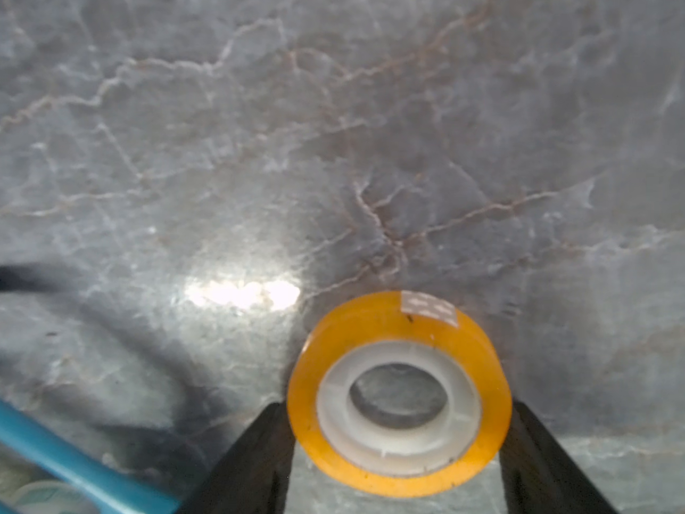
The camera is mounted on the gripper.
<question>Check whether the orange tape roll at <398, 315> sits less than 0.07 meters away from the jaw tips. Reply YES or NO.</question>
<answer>YES</answer>
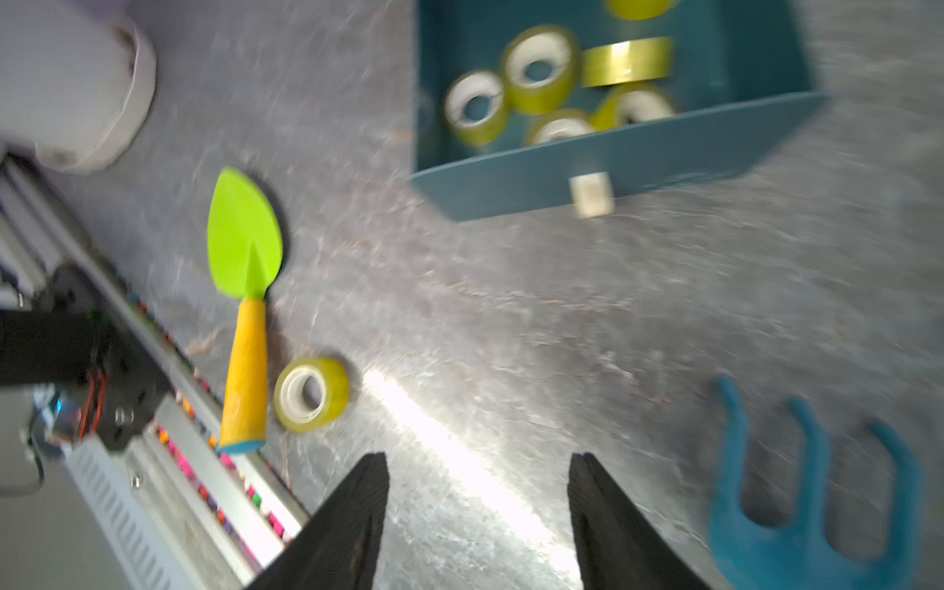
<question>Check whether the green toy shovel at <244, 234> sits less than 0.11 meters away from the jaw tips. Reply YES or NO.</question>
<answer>NO</answer>
